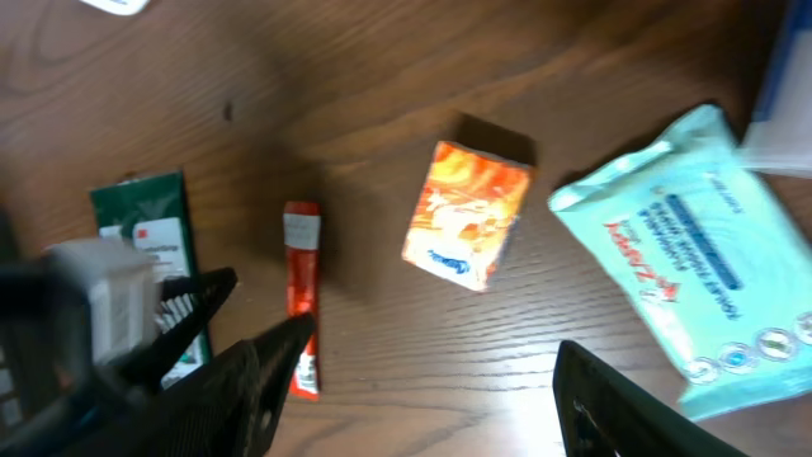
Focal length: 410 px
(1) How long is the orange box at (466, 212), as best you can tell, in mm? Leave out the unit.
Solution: 74
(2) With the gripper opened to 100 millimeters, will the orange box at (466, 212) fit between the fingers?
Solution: Yes.
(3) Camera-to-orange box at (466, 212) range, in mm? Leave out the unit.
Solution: 223
